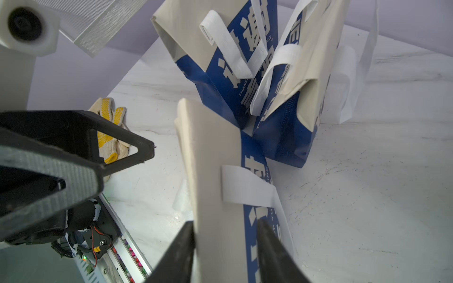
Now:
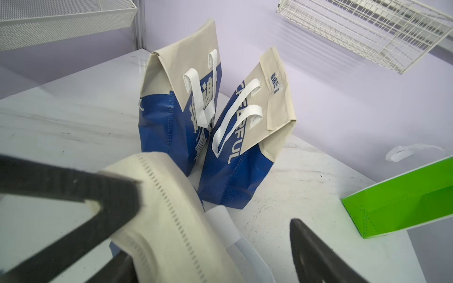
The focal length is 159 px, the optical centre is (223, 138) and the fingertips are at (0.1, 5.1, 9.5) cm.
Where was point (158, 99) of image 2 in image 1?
[187, 60]
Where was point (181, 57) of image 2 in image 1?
[189, 5]
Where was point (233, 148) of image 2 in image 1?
[267, 108]
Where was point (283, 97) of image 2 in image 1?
[320, 29]
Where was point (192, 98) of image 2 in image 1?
[219, 50]
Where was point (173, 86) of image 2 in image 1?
[185, 48]
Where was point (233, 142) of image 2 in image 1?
[270, 100]
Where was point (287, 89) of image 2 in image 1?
[334, 5]
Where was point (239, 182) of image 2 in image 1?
[288, 142]
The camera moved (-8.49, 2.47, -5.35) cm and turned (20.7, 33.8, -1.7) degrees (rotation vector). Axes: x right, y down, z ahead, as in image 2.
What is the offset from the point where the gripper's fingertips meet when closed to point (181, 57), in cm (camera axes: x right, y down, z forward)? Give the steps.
Match in image 1: (189, 5)
Lens distortion: small
Without the rotation = (189, 5) rotated by (-20.7, -33.8, 1.7) degrees = (89, 56)
Parallax in x = 89 - 181 = -92 px
Pixels from centre = 89 - 223 = -134 px
Depth = (focal length * move right - pixels from centre * move ahead) / parallax = (159 * (-8.49) - (-134) * (-5.35)) / (-92) = (-1349.91 - 716.9) / (-92) = -2066.81 / (-92) = 22.5 cm
Right of the camera ≈ -6.0 cm
Down from the camera ≈ -10.7 cm
Offset = (right, down, depth) - fingertips = (-6.0, -10.7, 22.5) - (0.1, 5.1, 9.5) = (-6.1, -15.8, 13.0) cm
Between the fingers? no
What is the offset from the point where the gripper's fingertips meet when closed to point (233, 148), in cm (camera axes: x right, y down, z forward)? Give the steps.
Match in image 1: (267, 108)
Lens distortion: small
Without the rotation = (267, 108) rotated by (-20.7, -33.8, 1.7) degrees = (169, 168)
Parallax in x = 169 - 233 = -64 px
Pixels from centre = 169 - 223 = -54 px
Depth = (focal length * move right - pixels from centre * move ahead) / parallax = (159 * (-8.49) - (-54) * (-5.35)) / (-64) = (-1349.91 - 288.9) / (-64) = -1638.81 / (-64) = 25.6 cm
Right of the camera = (x - centre x) * depth / focal length = (233 - 223) * 25.6 / 159 = 1.6 cm
Down from the camera = (y - centre y) * depth / focal length = (148 - 138) * 25.6 / 159 = 1.6 cm
Offset = (right, down, depth) - fingertips = (1.6, 1.6, 25.6) - (0.1, 5.1, 9.5) = (1.5, -3.5, 16.1) cm
Between the fingers? no
